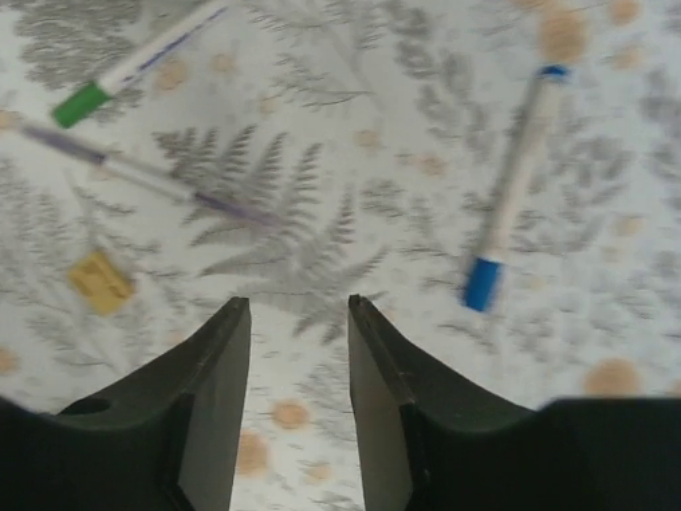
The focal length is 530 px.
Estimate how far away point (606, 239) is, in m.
0.32
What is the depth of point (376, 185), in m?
0.30
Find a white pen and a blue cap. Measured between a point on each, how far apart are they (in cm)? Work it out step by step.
White pen: at (546, 105), depth ≈ 28.9 cm
Blue cap: at (480, 289), depth ≈ 30.7 cm
Gap across the image ≈ 10.7 cm
Depth gap = 30.7 - 28.9 = 1.8 cm
Distance = √(gap across the image² + depth gap²) = √(10.7² + 1.8²) = 10.9 cm
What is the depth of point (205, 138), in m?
0.29
